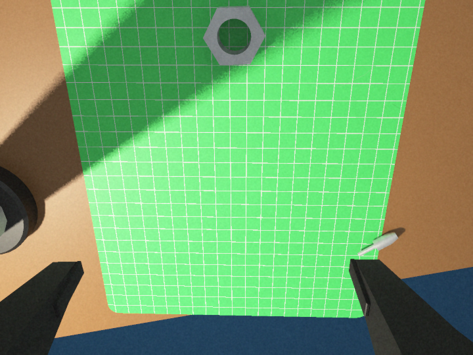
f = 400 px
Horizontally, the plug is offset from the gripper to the right.
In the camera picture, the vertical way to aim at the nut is up.
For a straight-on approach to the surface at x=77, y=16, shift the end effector 11.7 centimeters to the left and 4.3 centimeters up.
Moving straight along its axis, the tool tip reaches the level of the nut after 20.4 centimeters.
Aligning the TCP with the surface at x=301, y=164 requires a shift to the right.
